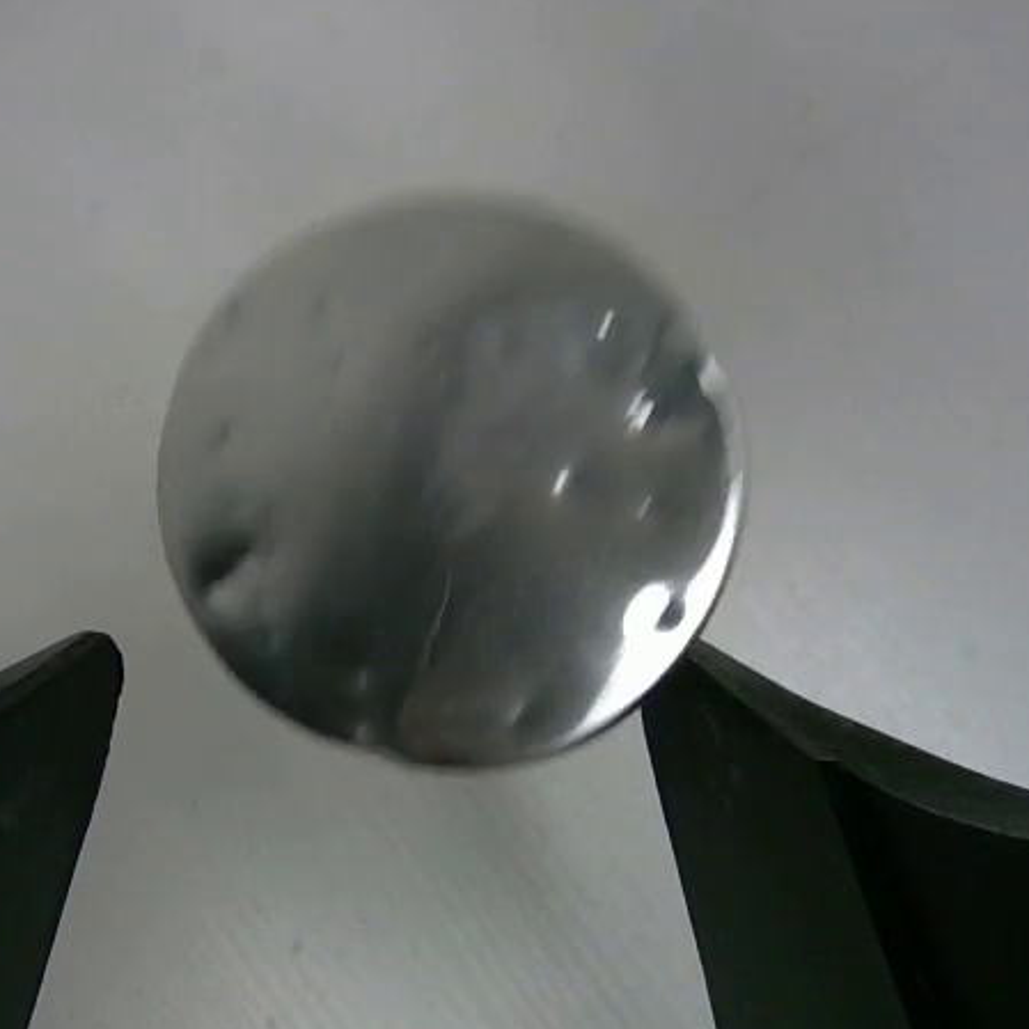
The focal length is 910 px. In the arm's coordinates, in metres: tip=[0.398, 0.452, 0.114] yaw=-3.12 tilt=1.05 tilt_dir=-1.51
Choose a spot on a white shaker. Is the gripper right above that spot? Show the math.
White shaker: at (450, 482)
Where the gripper would land: (376, 648)
Gap right in the image ≈ 0.014 m
Gap up in the image ≈ 0.013 m
Image right, in the arm's axes = (cos(yaw), sin(yaw)) = (cos(-3.12), sin(-3.12)) = (-1.000, -0.022)
Image up, in the arm's axes = (-sin(yaw), cos(yaw)) = (0.022, -1.000)
Move = gap right × image right + gap up × image up = 0.014 × (-1.000, -0.022) + 0.013 × (0.022, -1.000) = (-0.014, -0.013) m
Goal = tip + move = (0.398, 0.452) + (-0.014, -0.013) = (0.384, 0.439) m
Distance to move = √((-0.014)² + (-0.013)²) = 0.019 m
Lined up (within 0.02 m)? 0.019 < 0.02, so yes
